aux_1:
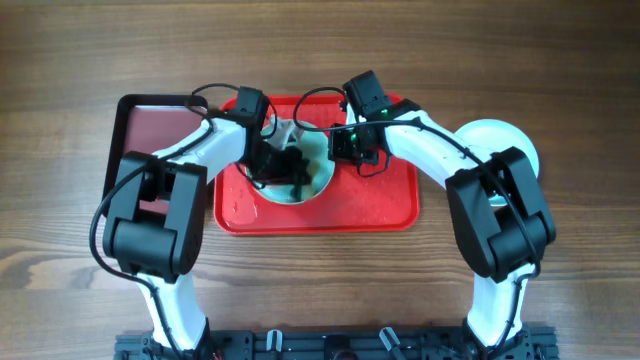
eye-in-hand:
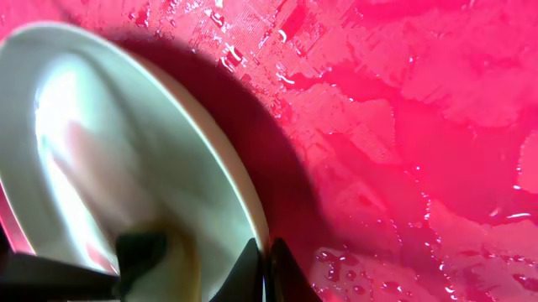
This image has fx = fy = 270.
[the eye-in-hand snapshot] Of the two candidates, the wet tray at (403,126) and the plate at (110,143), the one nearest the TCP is the wet tray.
